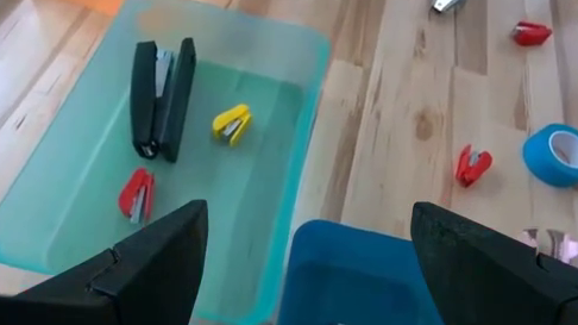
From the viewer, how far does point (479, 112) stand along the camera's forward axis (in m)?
0.426

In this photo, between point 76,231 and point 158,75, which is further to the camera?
point 158,75

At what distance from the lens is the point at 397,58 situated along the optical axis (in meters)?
0.447

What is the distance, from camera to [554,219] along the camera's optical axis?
375 millimetres

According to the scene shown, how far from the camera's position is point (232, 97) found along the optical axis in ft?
1.270

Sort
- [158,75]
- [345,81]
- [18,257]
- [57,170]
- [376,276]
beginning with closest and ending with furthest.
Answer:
[18,257], [57,170], [376,276], [158,75], [345,81]

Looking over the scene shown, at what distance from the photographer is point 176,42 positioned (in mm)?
378

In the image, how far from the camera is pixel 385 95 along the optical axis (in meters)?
0.418

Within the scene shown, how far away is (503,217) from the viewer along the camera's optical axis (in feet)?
1.208

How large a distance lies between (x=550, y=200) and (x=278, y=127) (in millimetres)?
276

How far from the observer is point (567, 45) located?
0.504 meters

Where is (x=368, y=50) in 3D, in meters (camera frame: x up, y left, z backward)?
(0.129, -0.091, -0.447)

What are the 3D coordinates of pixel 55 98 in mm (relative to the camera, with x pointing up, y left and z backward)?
(61, 223, -357)

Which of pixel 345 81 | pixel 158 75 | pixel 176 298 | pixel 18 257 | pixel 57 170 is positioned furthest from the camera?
pixel 345 81

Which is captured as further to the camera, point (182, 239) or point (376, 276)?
point (376, 276)

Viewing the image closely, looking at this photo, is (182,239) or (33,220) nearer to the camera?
(182,239)

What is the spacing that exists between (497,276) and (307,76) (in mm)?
345

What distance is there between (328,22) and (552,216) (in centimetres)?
31.2

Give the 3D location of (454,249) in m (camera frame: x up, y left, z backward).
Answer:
(-0.019, -0.037, -0.087)

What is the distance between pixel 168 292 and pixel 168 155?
0.268 metres

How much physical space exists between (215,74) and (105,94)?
11.2cm

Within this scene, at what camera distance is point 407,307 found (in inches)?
12.39

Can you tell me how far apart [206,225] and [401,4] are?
48.0 centimetres
